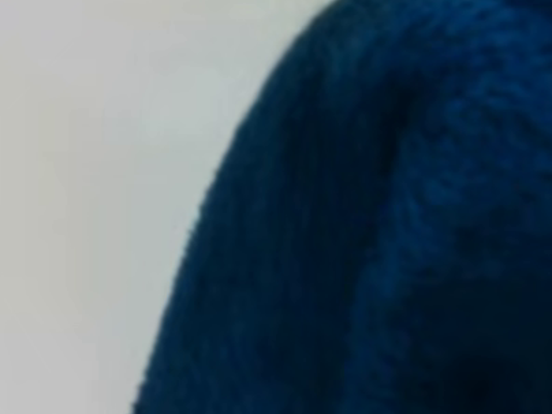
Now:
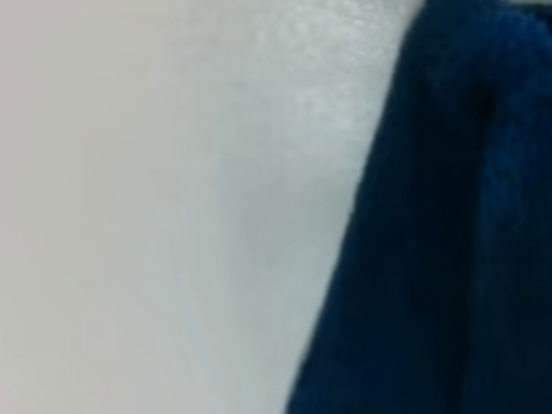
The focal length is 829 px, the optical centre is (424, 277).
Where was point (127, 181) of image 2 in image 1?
out of view
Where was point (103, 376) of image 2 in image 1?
[71, 51]
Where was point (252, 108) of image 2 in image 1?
out of view
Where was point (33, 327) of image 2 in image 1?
out of view
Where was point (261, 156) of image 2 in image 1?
out of view
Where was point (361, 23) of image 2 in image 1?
out of view
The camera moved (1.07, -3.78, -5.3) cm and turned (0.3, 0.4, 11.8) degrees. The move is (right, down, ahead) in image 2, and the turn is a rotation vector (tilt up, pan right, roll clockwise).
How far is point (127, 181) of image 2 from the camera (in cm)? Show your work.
In image 1: out of view, so can't triangulate
Depth ~ 14.8 cm
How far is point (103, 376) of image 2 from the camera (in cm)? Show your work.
In image 1: (71, 51)
Lens distortion: small
Without the rotation = (71, 51) rotated by (-0.3, -0.4, -11.8) degrees = (26, 133)
Shift in y = 133 - 376 = -243 px
Pixels from centre = 133 - 277 = -144 px
Depth = (focal length * move down - pixels from centre * move ahead) / shift = (829 * (-3.78) - (-144) * (-5.3)) / (-243) = (-3133.62 - 763.2) / (-243) = -3896.82 / (-243) = 16.0 cm
